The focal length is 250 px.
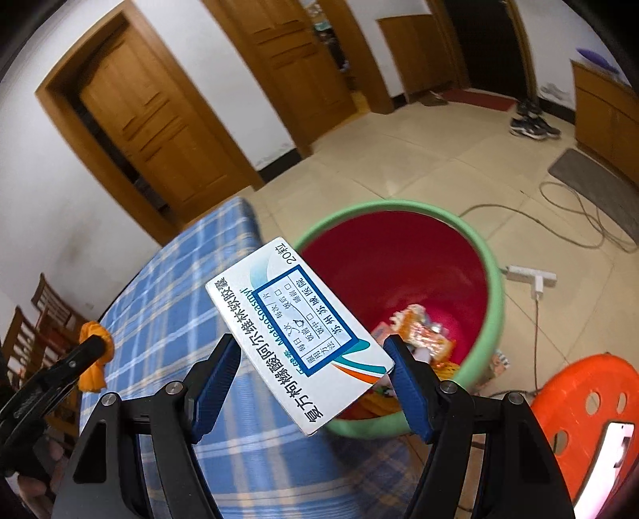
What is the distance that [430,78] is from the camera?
1606 mm

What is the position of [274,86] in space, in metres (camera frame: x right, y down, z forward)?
(-0.281, -1.338, 1.385)

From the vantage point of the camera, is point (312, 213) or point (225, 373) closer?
point (225, 373)

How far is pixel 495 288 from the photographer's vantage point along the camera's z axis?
5.65 inches

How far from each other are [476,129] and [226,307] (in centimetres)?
180.0

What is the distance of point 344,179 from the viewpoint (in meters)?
1.370

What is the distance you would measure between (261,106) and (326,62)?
943 mm

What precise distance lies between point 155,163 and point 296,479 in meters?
2.308

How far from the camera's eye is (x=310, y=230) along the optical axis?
11.81 inches

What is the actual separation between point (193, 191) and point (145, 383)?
2.067 meters

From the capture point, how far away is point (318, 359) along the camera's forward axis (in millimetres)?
96

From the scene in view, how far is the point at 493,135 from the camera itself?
1049mm

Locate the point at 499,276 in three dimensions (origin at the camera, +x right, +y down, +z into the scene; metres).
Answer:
(0.140, 0.003, 0.149)

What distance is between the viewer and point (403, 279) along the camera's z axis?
1.167 feet

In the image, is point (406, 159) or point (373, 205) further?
point (406, 159)

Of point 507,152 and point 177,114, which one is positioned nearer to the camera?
point 507,152

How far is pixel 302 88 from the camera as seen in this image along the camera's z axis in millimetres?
1683

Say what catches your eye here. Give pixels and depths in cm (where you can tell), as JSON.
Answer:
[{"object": "power strip", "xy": [527, 275]}, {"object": "white medicine box", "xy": [300, 331], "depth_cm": 10.2}, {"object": "orange plastic stool", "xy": [587, 415]}]
